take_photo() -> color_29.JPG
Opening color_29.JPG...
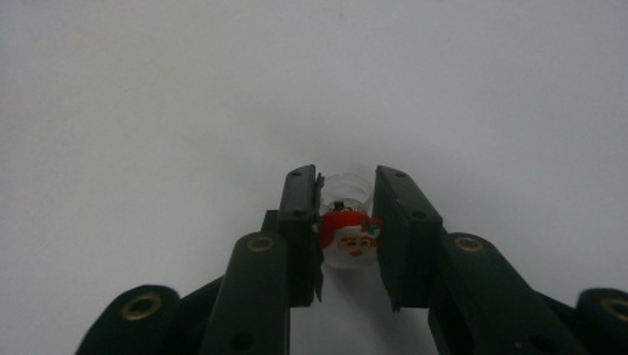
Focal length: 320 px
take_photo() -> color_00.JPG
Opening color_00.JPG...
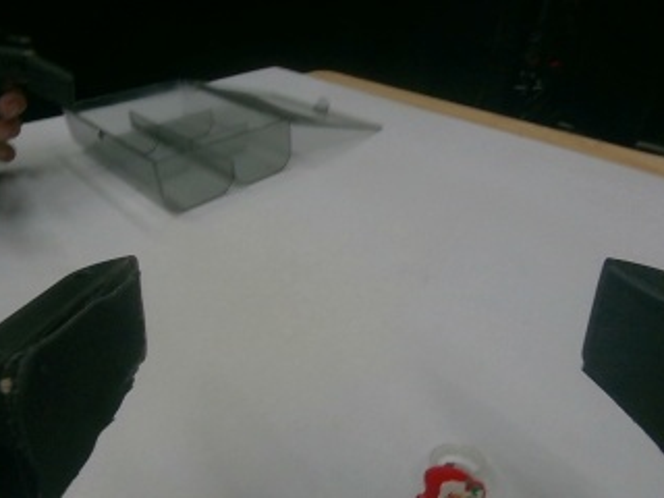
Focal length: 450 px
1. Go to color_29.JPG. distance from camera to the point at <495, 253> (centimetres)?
6.6
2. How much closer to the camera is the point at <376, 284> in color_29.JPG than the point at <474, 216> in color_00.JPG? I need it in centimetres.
21.3
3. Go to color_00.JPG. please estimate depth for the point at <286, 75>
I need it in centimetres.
64.1
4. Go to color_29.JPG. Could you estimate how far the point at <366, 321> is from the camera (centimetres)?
10.7
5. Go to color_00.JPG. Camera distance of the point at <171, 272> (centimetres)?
27.3
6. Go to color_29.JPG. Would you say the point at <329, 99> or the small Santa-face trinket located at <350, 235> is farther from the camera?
point at <329, 99>
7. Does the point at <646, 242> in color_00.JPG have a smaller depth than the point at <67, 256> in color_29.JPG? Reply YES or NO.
NO
